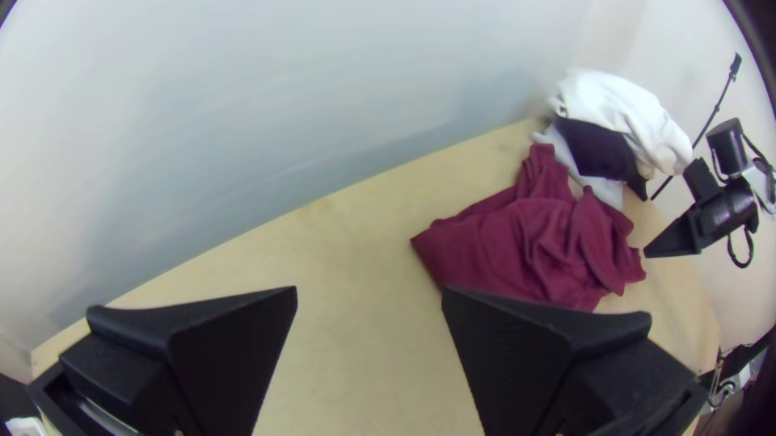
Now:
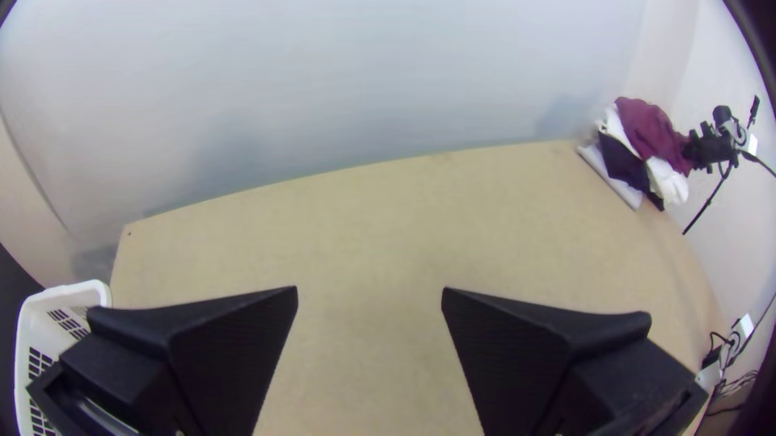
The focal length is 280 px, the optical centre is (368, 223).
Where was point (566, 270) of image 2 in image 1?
hidden
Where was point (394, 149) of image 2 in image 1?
[268, 186]
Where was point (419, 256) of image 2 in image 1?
[284, 407]
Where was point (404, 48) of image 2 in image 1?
[234, 49]
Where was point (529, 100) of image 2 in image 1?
[456, 73]
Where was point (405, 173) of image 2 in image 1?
[260, 255]
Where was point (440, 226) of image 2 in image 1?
[310, 351]
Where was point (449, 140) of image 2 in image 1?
[344, 152]
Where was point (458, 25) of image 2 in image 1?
out of view
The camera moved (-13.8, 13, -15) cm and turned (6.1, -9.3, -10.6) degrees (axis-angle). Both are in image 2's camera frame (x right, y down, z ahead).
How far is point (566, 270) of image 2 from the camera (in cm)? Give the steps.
Same point in image 1: hidden, so can't triangulate
Estimated depth ≈ 32.6 cm
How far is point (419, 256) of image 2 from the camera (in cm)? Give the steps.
Same point in image 1: (284, 407)
Lens distortion: too large to triangulate
Estimated depth ≈ 34.5 cm
